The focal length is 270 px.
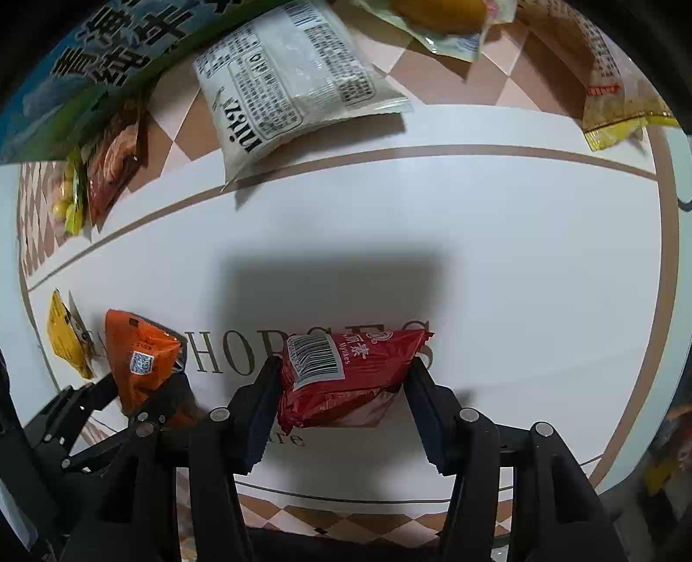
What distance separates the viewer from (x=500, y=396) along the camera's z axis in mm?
114

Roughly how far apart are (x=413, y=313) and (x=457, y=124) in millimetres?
83

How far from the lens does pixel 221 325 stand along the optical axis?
13.1 cm

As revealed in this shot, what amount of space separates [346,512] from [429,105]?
27.5 cm

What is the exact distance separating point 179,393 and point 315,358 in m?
0.105

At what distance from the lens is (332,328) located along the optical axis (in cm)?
12.0

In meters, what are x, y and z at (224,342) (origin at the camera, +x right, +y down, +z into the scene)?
(-0.066, 0.033, 0.133)

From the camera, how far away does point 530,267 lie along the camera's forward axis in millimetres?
98

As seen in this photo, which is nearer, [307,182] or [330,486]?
[307,182]

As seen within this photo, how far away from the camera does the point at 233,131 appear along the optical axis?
0.087 m

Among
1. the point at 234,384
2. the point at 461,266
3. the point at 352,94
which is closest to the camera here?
the point at 352,94

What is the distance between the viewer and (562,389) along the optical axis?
107 millimetres

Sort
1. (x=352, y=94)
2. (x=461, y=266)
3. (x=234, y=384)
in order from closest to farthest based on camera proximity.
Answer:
(x=352, y=94), (x=461, y=266), (x=234, y=384)

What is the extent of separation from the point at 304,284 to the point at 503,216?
0.299 feet

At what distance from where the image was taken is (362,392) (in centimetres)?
9.2

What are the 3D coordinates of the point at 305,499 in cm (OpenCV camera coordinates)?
(-3.3, 17.7, 16.3)

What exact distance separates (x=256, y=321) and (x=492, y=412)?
133mm

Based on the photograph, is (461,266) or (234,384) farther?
(234,384)

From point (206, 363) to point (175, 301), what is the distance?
42 millimetres

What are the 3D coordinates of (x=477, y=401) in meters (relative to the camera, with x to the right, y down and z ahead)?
(0.068, 0.061, 0.117)

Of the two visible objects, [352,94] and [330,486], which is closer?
[352,94]

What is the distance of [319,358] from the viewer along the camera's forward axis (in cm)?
9.9

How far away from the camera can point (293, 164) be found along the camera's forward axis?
0.345 ft
